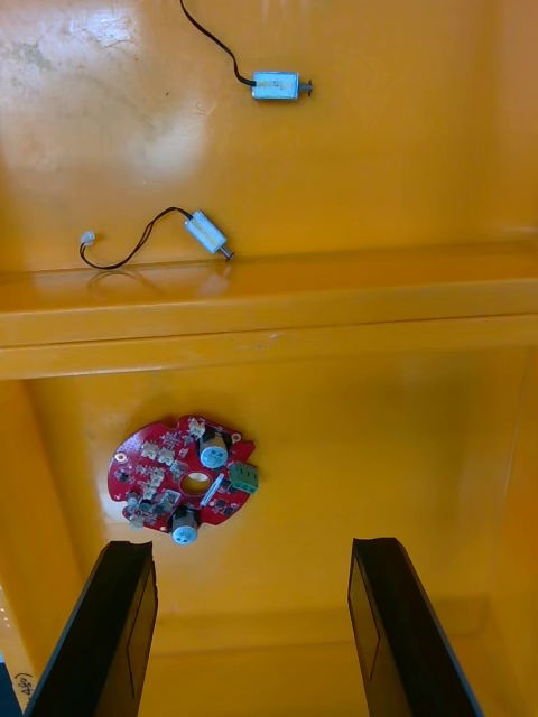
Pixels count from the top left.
> Using depth, how far is the spot at (x=443, y=471) from the spot at (x=52, y=98)?
308 mm
> hey which is further back, the spot at (x=443, y=471) or the spot at (x=503, y=217)
the spot at (x=443, y=471)
> Judging by depth only, is the spot at (x=52, y=98) nearer to the viewer than the spot at (x=203, y=549)?
yes
> Is the spot at (x=247, y=26) at a shallower depth than the spot at (x=66, y=421)?
yes
> What depth would a depth sensor at the camera report for the spot at (x=173, y=699)?
321 mm
> Could you work out the distance between the spot at (x=247, y=26) and the spot at (x=503, y=217)?
160 mm
